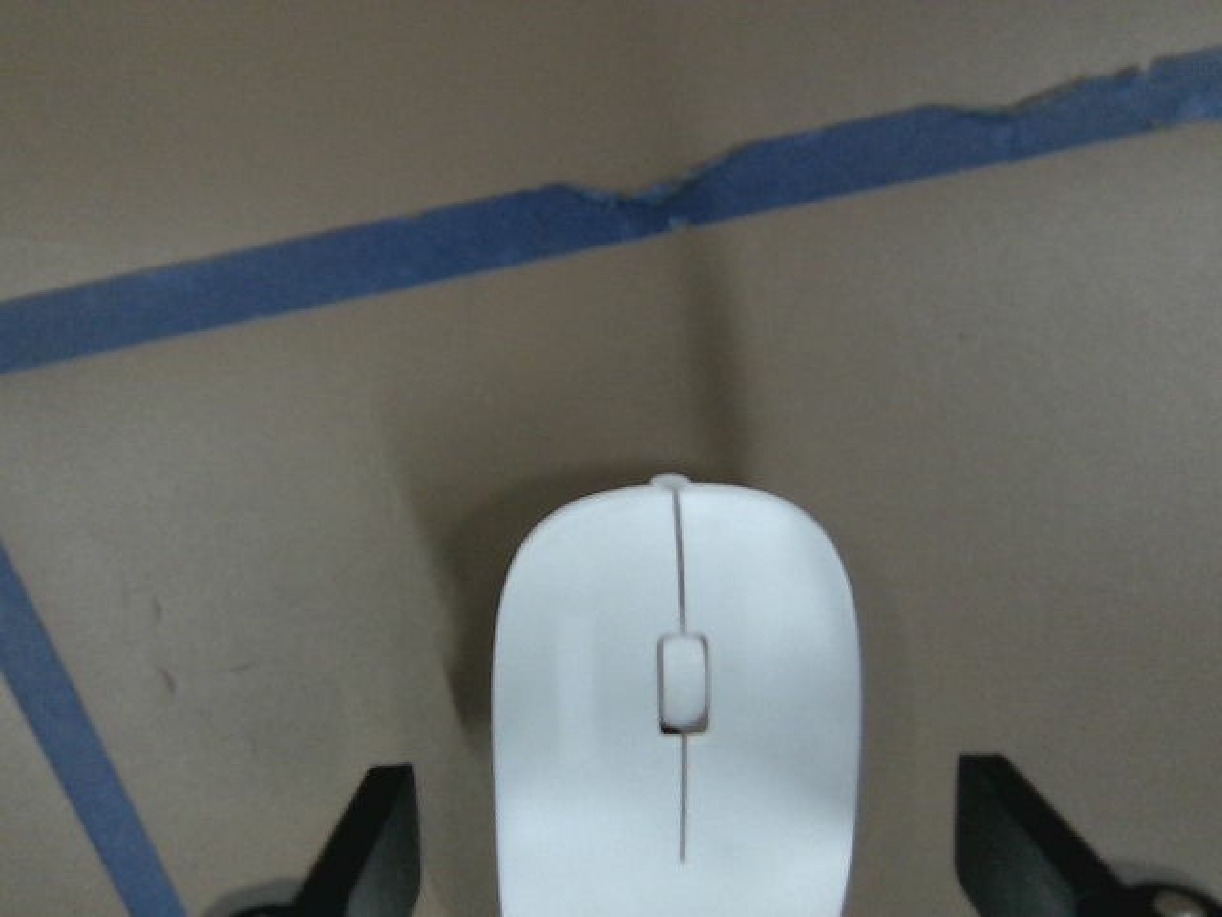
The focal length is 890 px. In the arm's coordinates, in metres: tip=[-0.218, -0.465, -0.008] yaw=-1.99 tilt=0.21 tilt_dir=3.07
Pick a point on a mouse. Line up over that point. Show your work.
Mouse: at (676, 654)
Going straight down, the gripper lands at: (680, 778)
Offset right in the image ≈ -0.004 m
Offset up in the image ≈ 0.036 m
Image right, in the arm's axes = (cos(yaw), sin(yaw)) = (cos(-1.99), sin(-1.99)) = (-0.407, -0.913)
Image up, in the arm's axes = (-sin(yaw), cos(yaw)) = (0.913, -0.407)
Move = offset right × image right + offset up × image up = -0.004 × (-0.407, -0.913) + 0.036 × (0.913, -0.407) = (0.034, -0.011) m
New position = tip + move = (-0.218, -0.465) + (0.034, -0.011) = (-0.184, -0.476) m
Length of the move = √(0.034² + (-0.011)²) = 0.036 m
Lined up before the move (within 0.02 m)? 0.036 ≥ 0.02, so no
